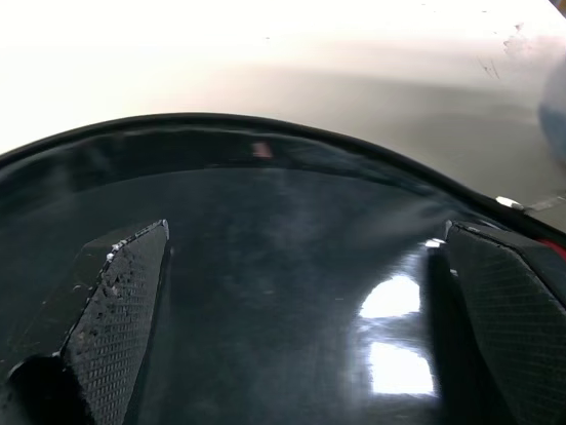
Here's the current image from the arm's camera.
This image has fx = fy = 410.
Input: How distant is the point at (194, 315) from the point at (529, 214)? (Unit: m)
Output: 0.112 m
Input: Quick one: depth of the point at (529, 214)? (Unit: m)
Output: 0.135 m
Input: Could you tell me how far apart the point at (267, 298) and the point at (0, 166) really are? (Unit: m)
Output: 0.094 m
Input: Checking: how far is the point at (247, 220) from my camera right now? (Unit: m)
Output: 0.114 m
Input: Estimate the distance from the camera to the point at (236, 362). (Unit: m)
Output: 0.090 m
Input: For my depth test, please say which of the point at (194, 315) and the point at (476, 1) is the farther object.
Output: The point at (476, 1)
Input: How far is the point at (476, 1) to the point at (236, 362)? (Unit: m)
Output: 0.309 m
Input: Which is the far one, the point at (0, 166) or the point at (267, 298)?
Output: The point at (0, 166)
